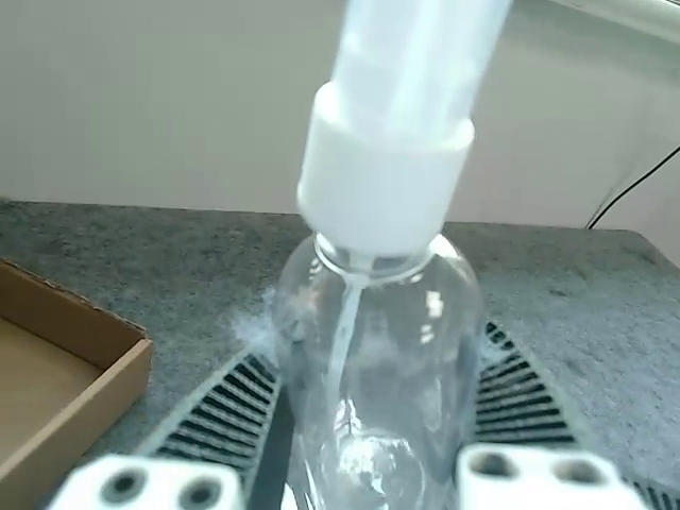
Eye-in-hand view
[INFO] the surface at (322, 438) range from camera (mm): 112
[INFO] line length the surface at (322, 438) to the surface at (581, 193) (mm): 592
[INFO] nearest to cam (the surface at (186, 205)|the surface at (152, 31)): surface at (152, 31)
